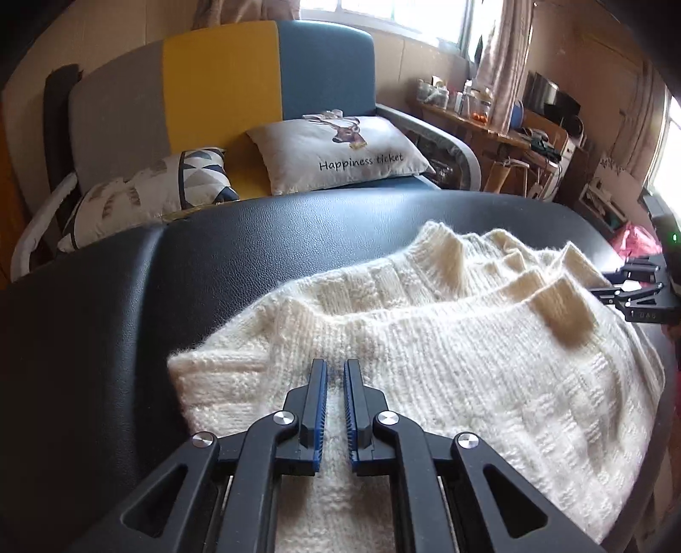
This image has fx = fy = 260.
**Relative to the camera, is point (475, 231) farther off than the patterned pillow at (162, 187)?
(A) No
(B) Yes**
A

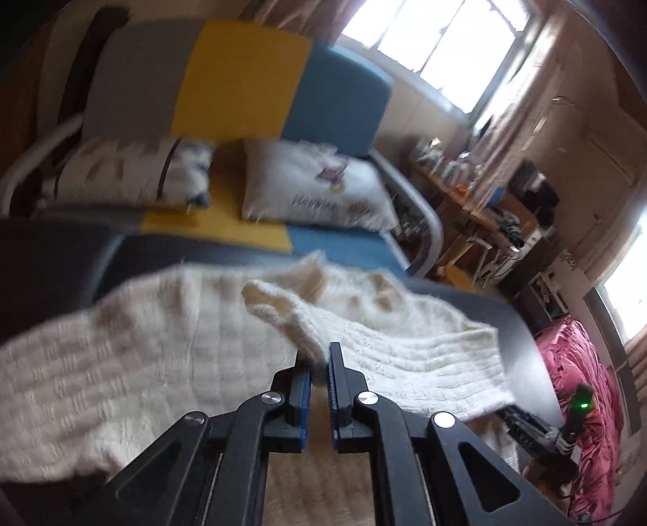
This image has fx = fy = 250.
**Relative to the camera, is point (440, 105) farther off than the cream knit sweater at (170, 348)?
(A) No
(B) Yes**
B

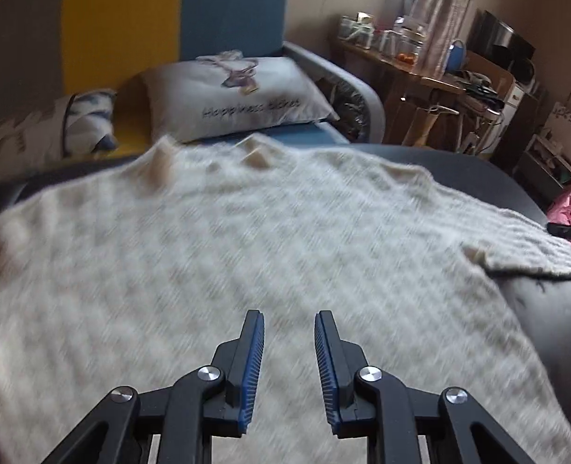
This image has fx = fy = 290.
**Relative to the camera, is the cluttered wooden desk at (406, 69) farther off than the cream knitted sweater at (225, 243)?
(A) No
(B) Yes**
B

